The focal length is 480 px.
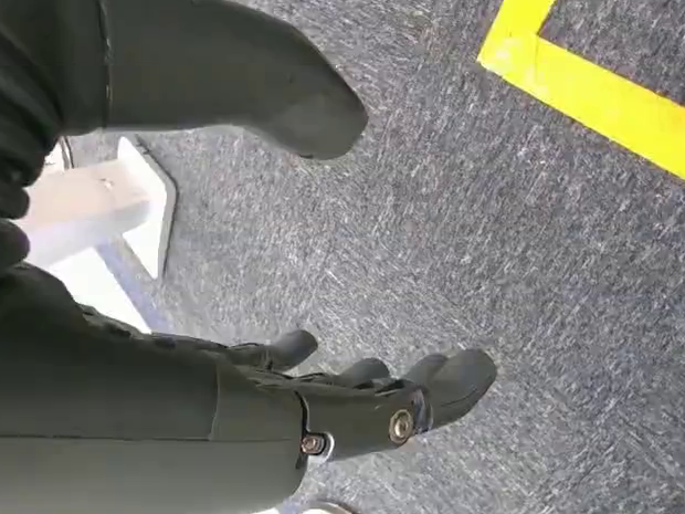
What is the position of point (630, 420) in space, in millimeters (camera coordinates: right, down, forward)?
(327, 186, 524)

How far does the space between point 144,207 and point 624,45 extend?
1.017m

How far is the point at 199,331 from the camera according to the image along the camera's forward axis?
3.933 feet

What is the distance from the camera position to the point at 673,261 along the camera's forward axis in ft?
1.516

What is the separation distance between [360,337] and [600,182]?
1.471 ft

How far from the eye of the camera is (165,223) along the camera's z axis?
115.7 cm

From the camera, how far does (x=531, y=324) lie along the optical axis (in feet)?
1.914

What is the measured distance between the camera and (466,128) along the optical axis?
1.928 feet

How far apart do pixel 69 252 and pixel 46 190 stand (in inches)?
5.48

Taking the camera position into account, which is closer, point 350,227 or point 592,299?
point 592,299

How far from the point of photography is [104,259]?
151.5 cm

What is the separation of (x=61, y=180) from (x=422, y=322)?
2.795 feet

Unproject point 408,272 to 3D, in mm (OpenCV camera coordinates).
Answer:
(97, 23, 703)

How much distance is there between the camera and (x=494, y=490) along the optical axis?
67.9 cm

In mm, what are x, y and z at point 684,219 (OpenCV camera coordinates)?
(334, -37, 449)

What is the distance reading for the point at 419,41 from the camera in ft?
1.989

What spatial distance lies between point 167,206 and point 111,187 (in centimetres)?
12.9

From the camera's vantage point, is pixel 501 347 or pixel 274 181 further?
pixel 274 181

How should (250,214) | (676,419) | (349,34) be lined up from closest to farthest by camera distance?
(676,419)
(349,34)
(250,214)

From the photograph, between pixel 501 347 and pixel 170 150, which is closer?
pixel 501 347

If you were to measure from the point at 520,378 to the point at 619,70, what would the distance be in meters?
0.378

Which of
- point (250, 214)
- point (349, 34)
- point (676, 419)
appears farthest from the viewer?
point (250, 214)

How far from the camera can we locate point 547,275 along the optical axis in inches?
21.91
